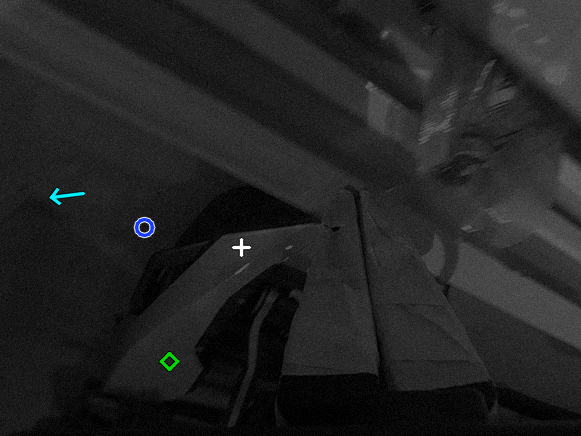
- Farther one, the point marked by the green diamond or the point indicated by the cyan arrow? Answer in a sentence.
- The farther one is the point indicated by the cyan arrow.
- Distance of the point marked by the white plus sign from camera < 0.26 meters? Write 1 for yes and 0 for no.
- 0
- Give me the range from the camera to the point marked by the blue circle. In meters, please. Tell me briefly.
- Roughly 0.895 meters from the viewpoint.
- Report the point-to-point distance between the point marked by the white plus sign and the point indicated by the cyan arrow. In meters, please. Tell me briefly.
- Around 0.499 meters, point to point.
